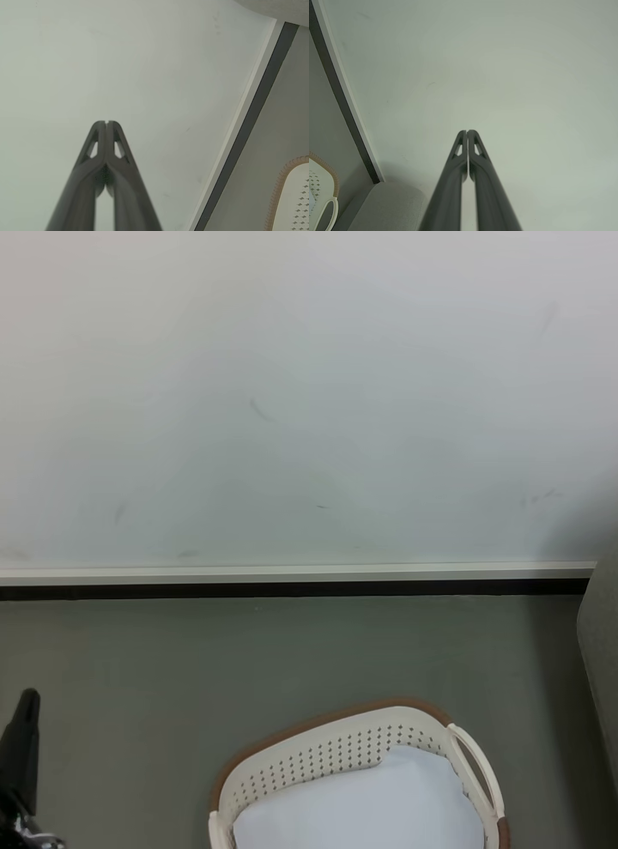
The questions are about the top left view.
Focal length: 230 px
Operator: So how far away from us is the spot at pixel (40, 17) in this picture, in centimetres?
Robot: 45.5 centimetres
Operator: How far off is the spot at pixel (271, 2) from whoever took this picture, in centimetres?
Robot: 29.0 centimetres
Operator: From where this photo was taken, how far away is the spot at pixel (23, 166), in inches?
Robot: 24.6 inches
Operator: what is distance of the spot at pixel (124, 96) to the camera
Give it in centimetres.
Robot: 59.6 centimetres
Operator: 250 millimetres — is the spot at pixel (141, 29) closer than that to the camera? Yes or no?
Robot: no
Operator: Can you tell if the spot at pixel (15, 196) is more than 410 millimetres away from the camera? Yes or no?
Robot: yes
